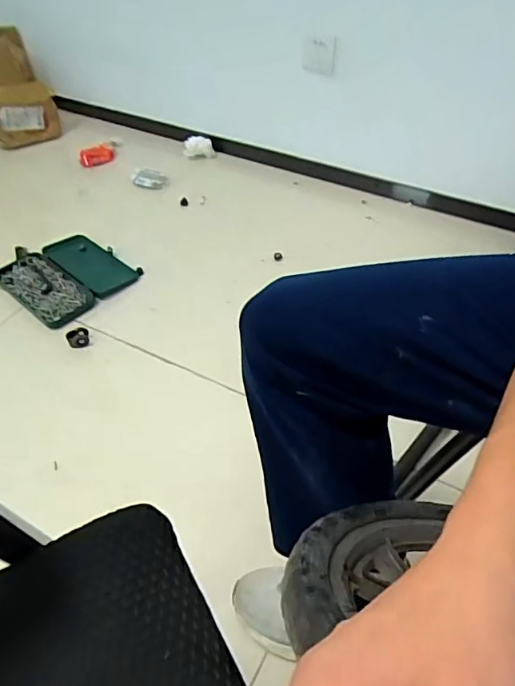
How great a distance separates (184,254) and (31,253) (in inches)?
13.79

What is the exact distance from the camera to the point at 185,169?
4.805ft

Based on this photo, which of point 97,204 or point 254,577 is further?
point 97,204

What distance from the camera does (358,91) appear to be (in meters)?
1.417

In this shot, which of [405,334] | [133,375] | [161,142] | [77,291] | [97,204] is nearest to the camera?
[405,334]

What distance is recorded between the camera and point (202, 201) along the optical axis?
1407mm

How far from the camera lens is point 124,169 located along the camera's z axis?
1.446 metres

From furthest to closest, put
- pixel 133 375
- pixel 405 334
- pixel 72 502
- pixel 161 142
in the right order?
pixel 161 142, pixel 133 375, pixel 72 502, pixel 405 334

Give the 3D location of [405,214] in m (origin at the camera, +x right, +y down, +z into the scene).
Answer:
(0.395, -0.342, 1.382)

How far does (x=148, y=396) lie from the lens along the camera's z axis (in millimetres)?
995

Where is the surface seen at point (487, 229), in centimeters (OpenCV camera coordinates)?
(57.0, -28.1, 128.9)

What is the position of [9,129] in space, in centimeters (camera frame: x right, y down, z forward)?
(-70.3, -60.3, 147.0)

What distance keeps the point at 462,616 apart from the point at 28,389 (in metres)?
0.908

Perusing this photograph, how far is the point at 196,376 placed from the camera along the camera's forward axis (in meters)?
1.012

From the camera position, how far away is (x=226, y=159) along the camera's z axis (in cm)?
151.6

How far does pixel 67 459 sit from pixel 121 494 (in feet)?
0.371

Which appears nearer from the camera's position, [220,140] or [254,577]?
[254,577]

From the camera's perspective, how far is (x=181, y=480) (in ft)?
2.996

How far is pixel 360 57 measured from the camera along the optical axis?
1231 millimetres

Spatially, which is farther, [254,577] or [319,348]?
[254,577]

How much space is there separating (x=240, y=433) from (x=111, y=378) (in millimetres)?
280

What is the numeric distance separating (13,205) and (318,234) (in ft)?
2.754

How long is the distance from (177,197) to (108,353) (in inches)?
21.69
